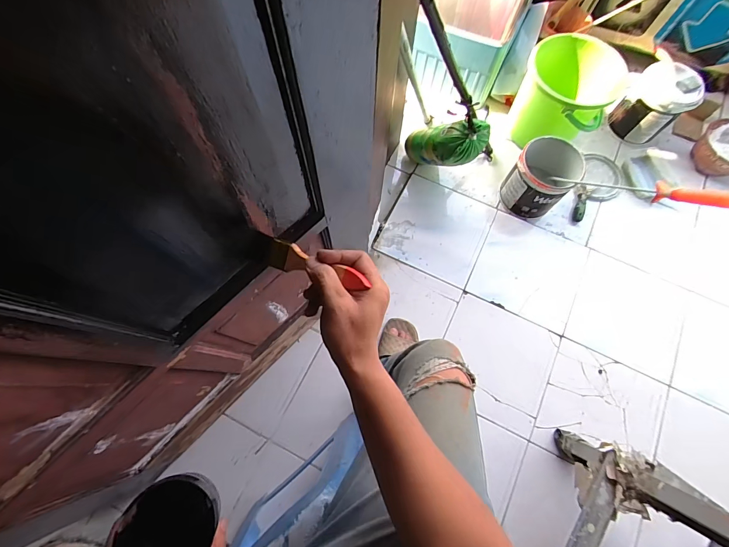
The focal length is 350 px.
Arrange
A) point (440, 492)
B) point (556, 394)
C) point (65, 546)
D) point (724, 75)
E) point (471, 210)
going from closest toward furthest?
point (440, 492) < point (65, 546) < point (556, 394) < point (471, 210) < point (724, 75)

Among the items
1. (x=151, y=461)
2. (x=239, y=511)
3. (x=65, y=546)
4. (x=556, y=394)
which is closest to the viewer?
(x=65, y=546)

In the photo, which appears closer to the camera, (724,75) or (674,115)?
(674,115)

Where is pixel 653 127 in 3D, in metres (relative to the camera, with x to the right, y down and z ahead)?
(1.035, -0.523, 1.241)

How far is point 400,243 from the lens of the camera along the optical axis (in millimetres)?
1067

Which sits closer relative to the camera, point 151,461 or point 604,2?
point 151,461

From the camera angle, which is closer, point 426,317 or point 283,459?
point 283,459

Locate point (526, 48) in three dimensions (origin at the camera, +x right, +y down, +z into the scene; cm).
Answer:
(57.7, -80.1, 123.5)

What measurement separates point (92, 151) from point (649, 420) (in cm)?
135.3

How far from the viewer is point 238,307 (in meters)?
0.55

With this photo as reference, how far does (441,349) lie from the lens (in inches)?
20.20

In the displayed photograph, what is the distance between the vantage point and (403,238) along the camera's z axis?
1075 mm

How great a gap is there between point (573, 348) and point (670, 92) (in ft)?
2.97

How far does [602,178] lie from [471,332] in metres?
0.76

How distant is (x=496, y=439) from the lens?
0.89 metres

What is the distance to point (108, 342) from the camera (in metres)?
0.35

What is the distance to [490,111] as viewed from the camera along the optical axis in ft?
4.34

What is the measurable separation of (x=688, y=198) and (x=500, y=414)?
64.3cm

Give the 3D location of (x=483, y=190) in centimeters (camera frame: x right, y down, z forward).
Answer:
(40.2, -27.8, 116.8)

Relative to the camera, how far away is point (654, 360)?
109.2cm

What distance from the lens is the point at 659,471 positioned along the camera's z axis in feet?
2.14

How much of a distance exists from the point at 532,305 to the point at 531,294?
0.116 ft

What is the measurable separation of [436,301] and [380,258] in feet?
0.69
